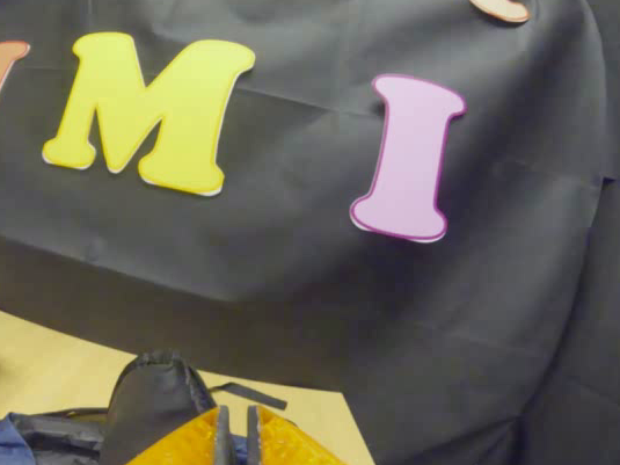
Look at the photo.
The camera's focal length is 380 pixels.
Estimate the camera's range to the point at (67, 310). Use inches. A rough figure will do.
23 inches.
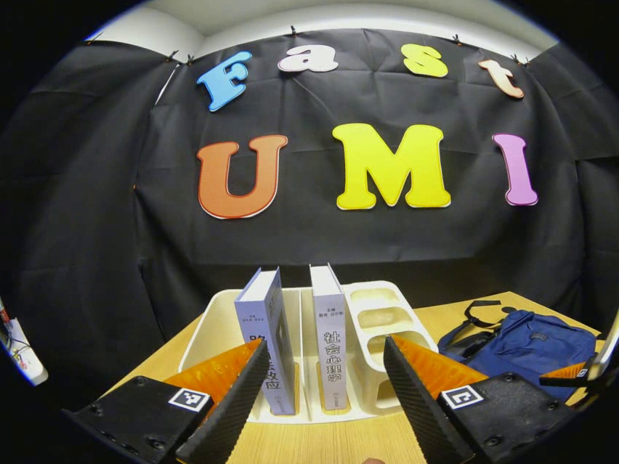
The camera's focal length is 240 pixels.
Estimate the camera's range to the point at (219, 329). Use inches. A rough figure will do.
14 inches.
